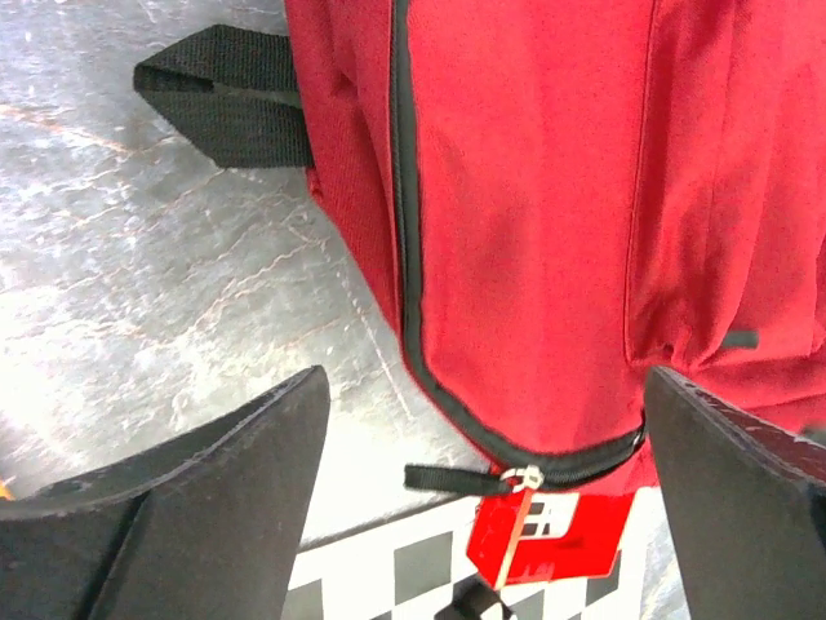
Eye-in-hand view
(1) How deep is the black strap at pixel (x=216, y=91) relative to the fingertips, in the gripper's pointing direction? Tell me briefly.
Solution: 11.0 centimeters forward.
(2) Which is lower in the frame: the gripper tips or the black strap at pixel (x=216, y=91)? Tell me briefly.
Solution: The gripper tips are lower in the frame.
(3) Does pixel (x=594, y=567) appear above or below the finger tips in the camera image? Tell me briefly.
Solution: In the camera image, pixel (x=594, y=567) is below the finger tips.
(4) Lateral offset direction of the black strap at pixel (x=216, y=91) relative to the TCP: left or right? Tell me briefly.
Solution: From what I can see, left.
